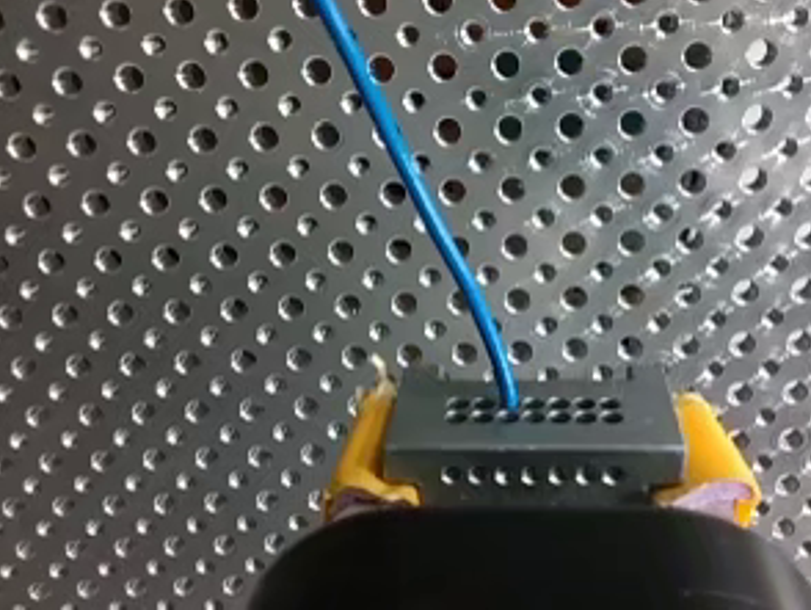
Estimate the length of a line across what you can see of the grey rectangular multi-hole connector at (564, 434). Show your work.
Real size ≈ 4.1 cm
Endpoints: (387, 434), (682, 434)
Size in pixels = 682 - 387 = 295 px
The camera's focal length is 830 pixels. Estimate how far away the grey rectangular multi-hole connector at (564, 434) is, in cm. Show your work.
Distance from the camera = focal length × real size / size in pixels = 830 × 4.1 / 295 = 11.5 cm
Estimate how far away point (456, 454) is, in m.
0.11
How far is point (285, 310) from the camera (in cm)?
29.8
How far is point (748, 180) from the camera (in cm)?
28.4
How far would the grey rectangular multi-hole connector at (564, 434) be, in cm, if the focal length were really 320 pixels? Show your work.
Distance from the camera = focal length × real size / size in pixels = 320 × 4.1 / 295 = 4.4 cm
